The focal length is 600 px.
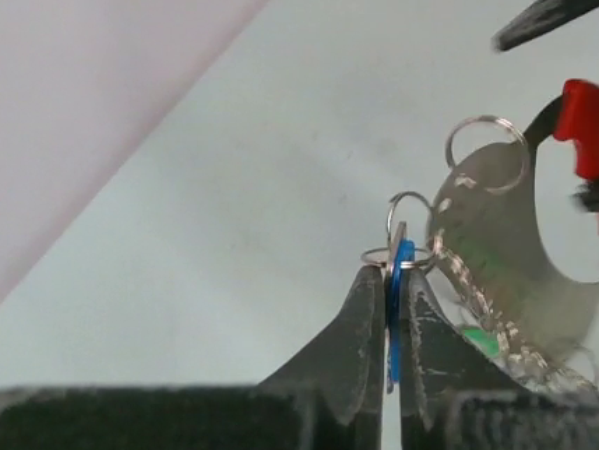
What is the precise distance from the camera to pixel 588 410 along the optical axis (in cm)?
3.2

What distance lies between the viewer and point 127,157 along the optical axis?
0.727 metres

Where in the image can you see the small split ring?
(409, 208)

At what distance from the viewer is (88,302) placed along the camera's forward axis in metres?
0.662

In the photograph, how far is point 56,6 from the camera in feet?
1.979

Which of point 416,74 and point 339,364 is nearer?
point 339,364

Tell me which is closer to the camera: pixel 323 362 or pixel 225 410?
pixel 225 410

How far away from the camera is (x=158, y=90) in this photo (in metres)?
0.708

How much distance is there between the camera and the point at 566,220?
0.443 m

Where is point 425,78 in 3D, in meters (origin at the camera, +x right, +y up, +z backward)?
(0.122, 0.141, -0.565)

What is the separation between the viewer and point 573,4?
0.156 metres

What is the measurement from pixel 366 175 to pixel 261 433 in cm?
52.7

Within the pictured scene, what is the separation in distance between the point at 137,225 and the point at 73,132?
0.120m

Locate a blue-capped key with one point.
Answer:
[393,309]

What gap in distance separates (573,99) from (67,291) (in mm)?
610

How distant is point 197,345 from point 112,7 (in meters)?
0.347

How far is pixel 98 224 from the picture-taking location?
2.310 ft

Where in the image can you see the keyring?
[527, 162]

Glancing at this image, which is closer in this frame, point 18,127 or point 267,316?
point 267,316

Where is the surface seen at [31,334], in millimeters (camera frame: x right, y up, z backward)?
(-273, -113, -683)
